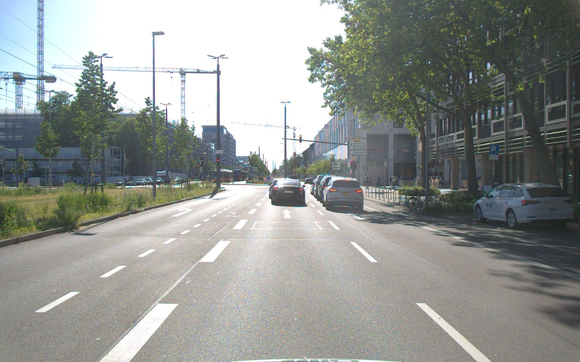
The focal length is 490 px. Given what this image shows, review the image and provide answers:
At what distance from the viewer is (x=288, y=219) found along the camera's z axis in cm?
1787

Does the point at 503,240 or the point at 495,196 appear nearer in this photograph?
the point at 503,240

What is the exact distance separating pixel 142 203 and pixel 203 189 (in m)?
19.3

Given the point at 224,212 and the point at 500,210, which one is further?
the point at 224,212

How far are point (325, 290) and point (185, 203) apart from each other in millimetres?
21658

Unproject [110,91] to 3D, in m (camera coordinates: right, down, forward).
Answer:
(-7.40, -3.30, 19.55)

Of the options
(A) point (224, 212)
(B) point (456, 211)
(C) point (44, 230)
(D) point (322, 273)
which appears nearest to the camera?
(D) point (322, 273)

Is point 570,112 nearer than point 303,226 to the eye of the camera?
No

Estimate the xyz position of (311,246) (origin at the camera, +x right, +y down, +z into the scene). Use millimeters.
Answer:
(382, 1474, 11031)

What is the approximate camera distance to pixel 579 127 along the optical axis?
1044 inches

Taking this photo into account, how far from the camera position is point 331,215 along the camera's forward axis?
20.8 metres

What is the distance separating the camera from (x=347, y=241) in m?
12.1

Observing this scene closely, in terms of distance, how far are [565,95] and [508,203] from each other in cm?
1706

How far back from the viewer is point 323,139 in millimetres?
55770

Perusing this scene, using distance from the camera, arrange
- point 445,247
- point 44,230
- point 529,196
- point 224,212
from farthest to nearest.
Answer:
1. point 224,212
2. point 529,196
3. point 44,230
4. point 445,247

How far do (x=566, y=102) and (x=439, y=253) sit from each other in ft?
71.7

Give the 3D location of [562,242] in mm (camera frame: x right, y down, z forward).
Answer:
(6888, 1596, 12556)

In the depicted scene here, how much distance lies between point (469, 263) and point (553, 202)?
26.1ft

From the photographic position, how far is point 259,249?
10.8 metres

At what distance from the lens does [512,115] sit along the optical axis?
33807 mm

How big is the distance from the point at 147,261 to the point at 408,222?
11.5 metres

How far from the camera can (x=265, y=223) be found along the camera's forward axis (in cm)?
1661

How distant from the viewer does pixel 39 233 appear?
38.7ft
